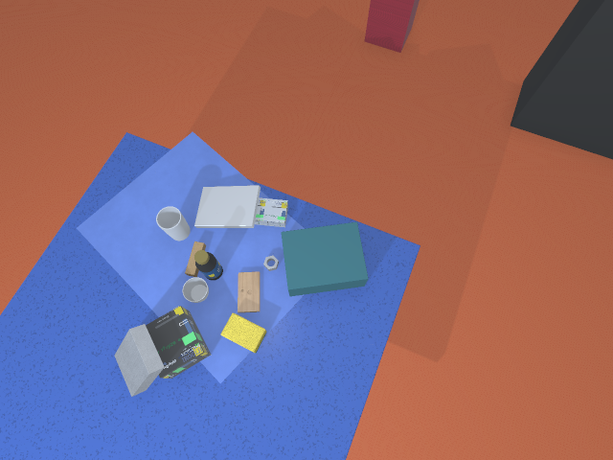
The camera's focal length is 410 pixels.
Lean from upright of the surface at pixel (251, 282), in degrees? 90
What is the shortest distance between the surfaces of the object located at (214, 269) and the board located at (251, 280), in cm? 4.0
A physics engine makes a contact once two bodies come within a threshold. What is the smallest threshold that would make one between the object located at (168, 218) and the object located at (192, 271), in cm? 3.1
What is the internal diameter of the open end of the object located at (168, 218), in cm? 5.4
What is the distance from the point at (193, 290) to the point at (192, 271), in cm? 4.7
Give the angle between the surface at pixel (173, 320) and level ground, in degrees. 0
